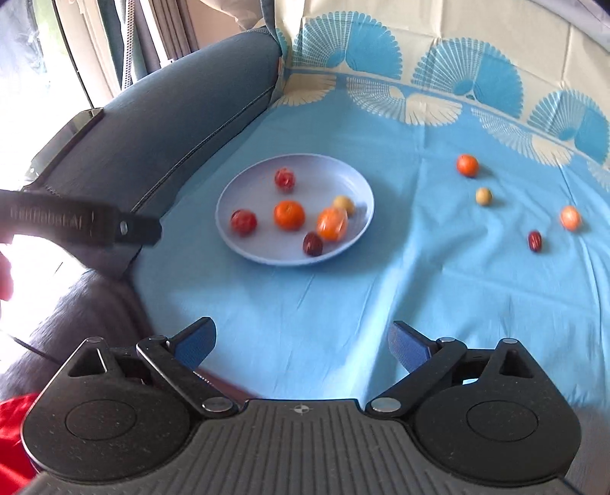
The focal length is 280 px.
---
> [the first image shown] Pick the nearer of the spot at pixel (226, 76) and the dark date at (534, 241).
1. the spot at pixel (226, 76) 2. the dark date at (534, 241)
2
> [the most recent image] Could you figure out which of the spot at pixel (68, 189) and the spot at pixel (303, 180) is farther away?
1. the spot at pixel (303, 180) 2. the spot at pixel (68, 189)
1
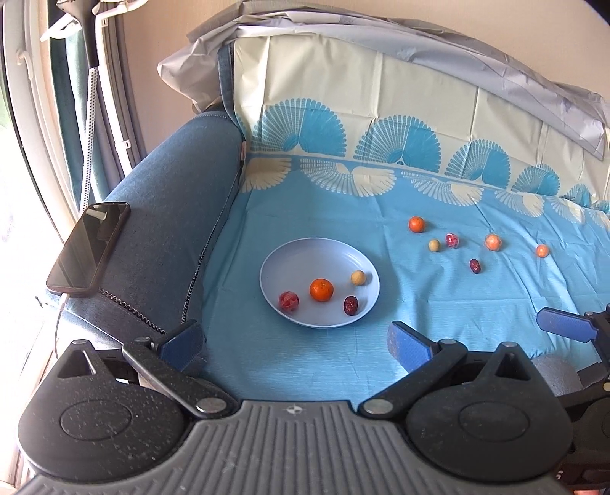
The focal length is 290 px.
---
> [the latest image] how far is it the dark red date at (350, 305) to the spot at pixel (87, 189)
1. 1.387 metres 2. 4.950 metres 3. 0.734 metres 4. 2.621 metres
3
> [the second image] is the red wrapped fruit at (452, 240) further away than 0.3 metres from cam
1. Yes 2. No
1
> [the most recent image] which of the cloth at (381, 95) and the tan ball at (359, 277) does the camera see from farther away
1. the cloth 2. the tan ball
1
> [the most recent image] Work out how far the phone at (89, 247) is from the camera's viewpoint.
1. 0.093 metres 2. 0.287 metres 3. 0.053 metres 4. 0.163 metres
2
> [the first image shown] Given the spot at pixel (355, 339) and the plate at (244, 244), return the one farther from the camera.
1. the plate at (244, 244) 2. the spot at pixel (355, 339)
1
